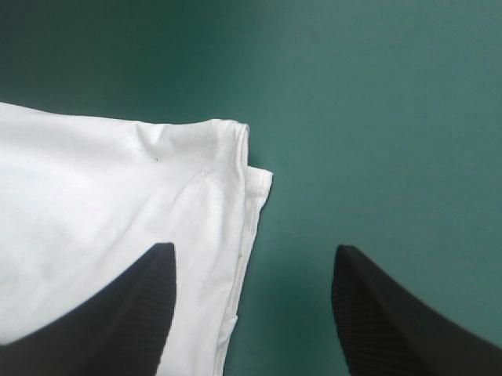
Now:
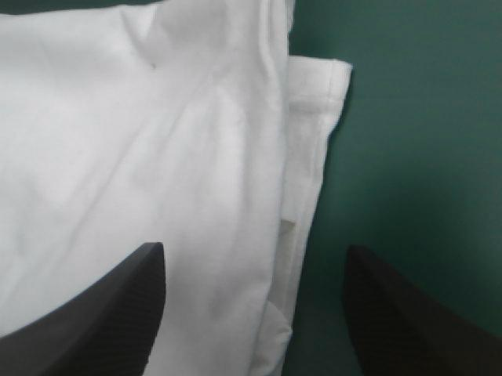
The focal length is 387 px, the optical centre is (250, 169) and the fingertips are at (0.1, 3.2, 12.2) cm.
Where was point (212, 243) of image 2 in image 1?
[202, 261]
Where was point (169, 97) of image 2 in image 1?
[169, 180]
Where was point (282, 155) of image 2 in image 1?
[243, 216]
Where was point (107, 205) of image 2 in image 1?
[126, 243]
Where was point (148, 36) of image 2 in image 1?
[158, 143]
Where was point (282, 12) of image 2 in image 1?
[244, 146]
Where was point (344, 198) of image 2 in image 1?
[267, 243]
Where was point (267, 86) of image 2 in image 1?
[238, 182]
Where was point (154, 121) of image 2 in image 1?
[157, 193]
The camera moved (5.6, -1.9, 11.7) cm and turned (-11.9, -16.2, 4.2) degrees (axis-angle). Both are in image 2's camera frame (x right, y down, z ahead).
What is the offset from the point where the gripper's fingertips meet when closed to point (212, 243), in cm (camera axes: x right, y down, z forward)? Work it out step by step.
Same point in image 1: (202, 261)
Lens distortion: small
Corrected for the turn = (202, 261) rotated by (11.9, 16.2, -4.2) degrees = (316, 178)
Disparity in x = 316 - 212 = 104 px
Pixels from centre = 316 - 250 = 66 px
Depth = (focal length * move right - pixels from centre * move ahead) / disparity = (387 * 5.6 - 66 * 11.7) / 104 = (2167.2 - 772.2) / 104 = 1395 / 104 = 13.4 cm
Right of the camera = (x - centre x) * depth / focal length = (212 - 250) * 13.4 / 387 = -1.3 cm
Down from the camera = (y - centre y) * depth / focal length = (243 - 169) * 13.4 / 387 = 2.6 cm
Offset = (right, down, depth) - fingertips = (-1.3, 2.6, 13.4) - (0.1, 3.2, 12.2) = (-1.4, -0.6, 1.2) cm
Would closing now pinch that exact spot? maybe
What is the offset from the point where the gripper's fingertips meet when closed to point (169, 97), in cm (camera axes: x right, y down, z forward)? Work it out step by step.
Same point in image 1: (169, 180)
Lens distortion: small
Corrected for the turn = (169, 180) rotated by (11.9, 16.2, -4.2) degrees = (278, 101)
Disparity in x = 278 - 169 = 109 px
Pixels from centre = 278 - 250 = 28 px
Depth = (focal length * move right - pixels from centre * move ahead) / disparity = (387 * 5.6 - 28 * 11.7) / 109 = (2167.2 - 327.6) / 109 = 1839.6 / 109 = 16.9 cm
Right of the camera = (x - centre x) * depth / focal length = (169 - 250) * 16.9 / 387 = -3.5 cm
Down from the camera = (y - centre y) * depth / focal length = (97 - 169) * 16.9 / 387 = -3.1 cm
Offset = (right, down, depth) - fingertips = (-3.5, -3.1, 16.9) - (0.1, 3.2, 12.2) = (-3.6, -6.3, 4.7) cm
Would closing now pinch that exact spot? no
